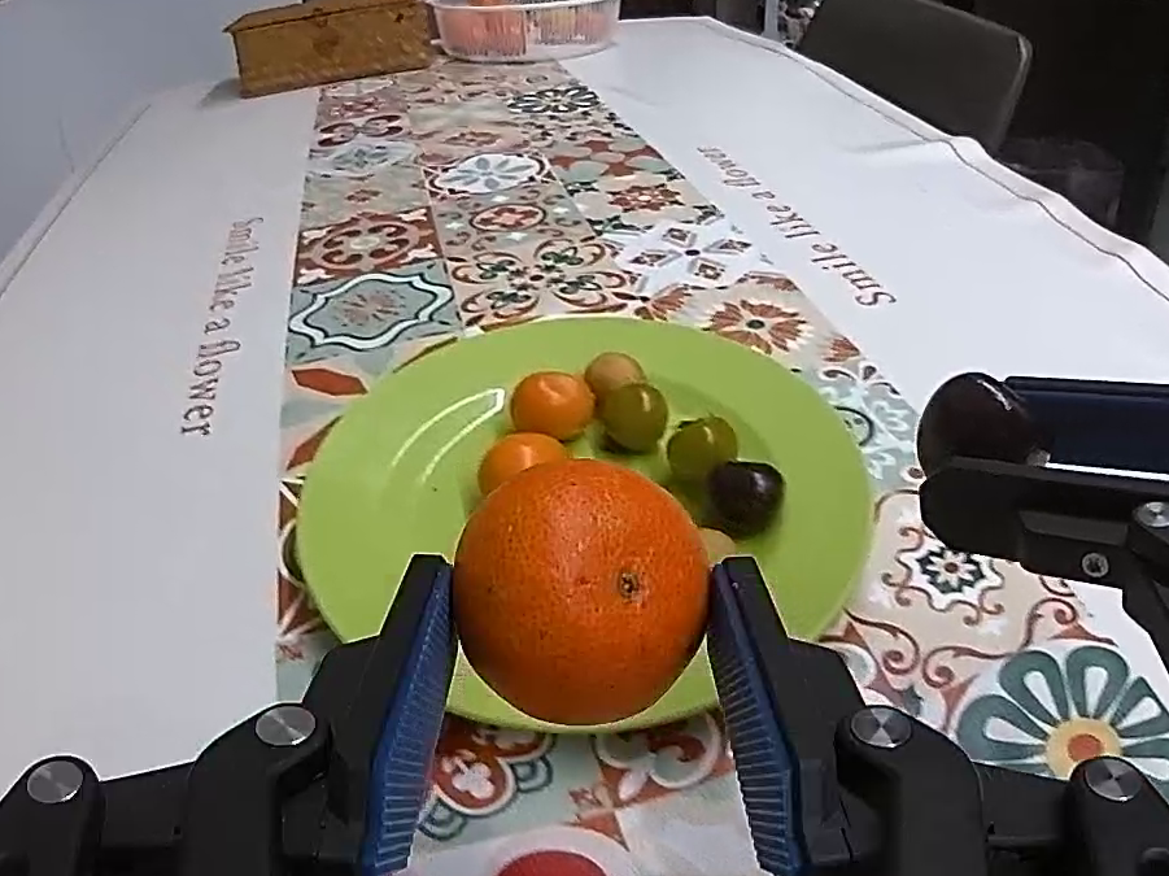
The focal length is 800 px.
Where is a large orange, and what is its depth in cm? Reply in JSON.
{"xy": [579, 567], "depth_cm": 10.7}
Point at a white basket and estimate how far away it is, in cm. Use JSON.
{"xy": [514, 16], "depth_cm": 88.3}
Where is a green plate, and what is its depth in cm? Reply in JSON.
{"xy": [392, 474], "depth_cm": 31.2}
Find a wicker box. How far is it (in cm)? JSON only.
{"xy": [356, 34], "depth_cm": 89.5}
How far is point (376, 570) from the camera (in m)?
0.270
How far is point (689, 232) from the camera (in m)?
0.511
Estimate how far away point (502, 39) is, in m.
0.905
